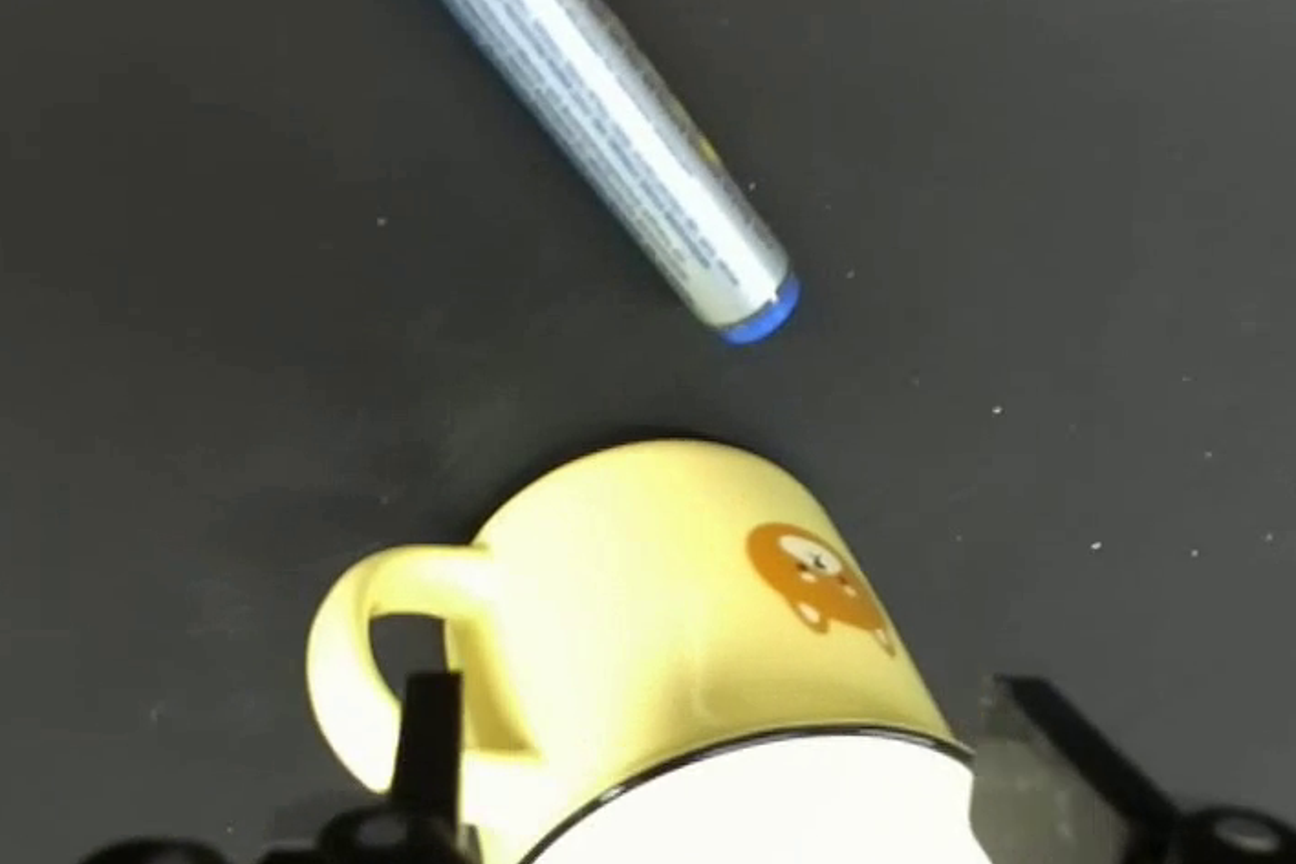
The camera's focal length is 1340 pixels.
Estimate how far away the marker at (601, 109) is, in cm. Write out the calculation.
Physical span ≈ 2.0 cm
Opposite edges: (557, 145), (654, 66)
Span in the image = sqrt((654 - 557)^2 + (145 - 66)^2) = 125 px
Depth = focal length * physical span / span in the image = 1340 * 2.0 / 125 = 21.4 cm
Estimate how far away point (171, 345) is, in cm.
24.6
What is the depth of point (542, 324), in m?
0.256
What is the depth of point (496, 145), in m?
0.229
